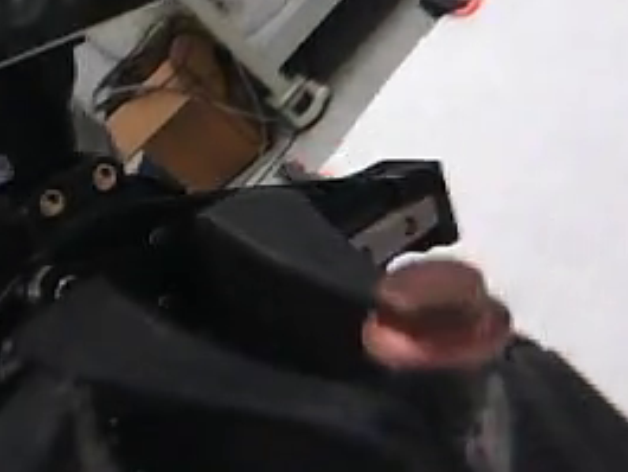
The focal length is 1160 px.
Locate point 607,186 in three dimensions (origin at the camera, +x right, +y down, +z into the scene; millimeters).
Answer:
(144, -25, 576)

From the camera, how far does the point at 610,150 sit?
59.1 cm

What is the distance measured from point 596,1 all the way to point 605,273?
8.39 inches

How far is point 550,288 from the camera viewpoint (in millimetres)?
560

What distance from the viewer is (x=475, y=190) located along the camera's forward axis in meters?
0.651

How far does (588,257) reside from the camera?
55.6 cm

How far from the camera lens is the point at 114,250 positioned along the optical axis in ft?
0.814

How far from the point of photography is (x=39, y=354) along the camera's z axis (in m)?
0.208

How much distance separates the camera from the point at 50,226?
0.251 m

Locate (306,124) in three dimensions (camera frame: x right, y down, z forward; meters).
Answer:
(-0.015, -0.240, 2.491)

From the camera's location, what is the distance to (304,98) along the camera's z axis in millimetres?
2520

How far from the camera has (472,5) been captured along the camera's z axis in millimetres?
780

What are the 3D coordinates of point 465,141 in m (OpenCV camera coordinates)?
(0.090, -0.056, 0.690)

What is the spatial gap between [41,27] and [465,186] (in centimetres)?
45.6
